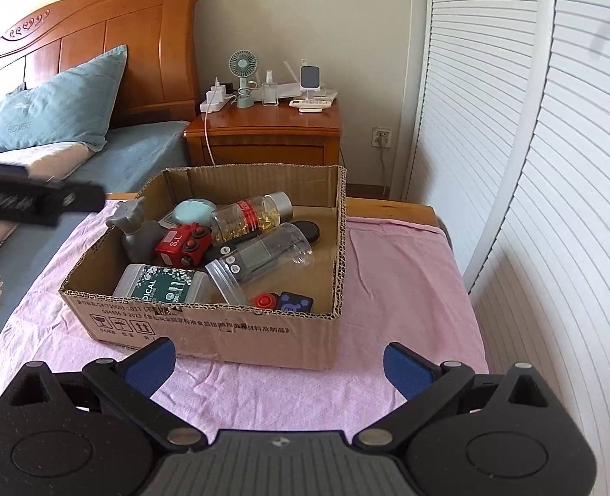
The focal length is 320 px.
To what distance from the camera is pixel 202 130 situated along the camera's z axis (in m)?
0.897

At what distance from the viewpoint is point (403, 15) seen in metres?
0.948

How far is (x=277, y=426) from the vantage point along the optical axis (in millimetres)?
230

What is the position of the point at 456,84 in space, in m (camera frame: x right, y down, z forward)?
(0.446, -0.478, 0.786)

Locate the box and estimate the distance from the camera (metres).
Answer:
(213, 339), 0.243 metres

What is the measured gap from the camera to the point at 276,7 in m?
0.962

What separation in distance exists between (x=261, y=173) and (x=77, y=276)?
0.853 feet

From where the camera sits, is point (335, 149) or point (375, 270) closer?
point (375, 270)

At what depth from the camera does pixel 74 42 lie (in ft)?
2.836

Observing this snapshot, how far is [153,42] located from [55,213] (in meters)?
1.125

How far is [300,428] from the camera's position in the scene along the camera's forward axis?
0.228 metres

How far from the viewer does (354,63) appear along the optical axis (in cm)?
110.0

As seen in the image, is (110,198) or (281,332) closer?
(281,332)

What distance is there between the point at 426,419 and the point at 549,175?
0.502 meters

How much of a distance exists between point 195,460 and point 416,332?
0.286m

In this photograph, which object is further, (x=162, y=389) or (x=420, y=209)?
(x=420, y=209)

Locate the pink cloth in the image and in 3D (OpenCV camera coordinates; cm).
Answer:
(400, 265), at (11.3, 1.9, 37.0)

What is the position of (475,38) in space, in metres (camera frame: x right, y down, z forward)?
(0.438, -0.531, 0.607)

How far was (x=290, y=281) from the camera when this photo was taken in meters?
0.322
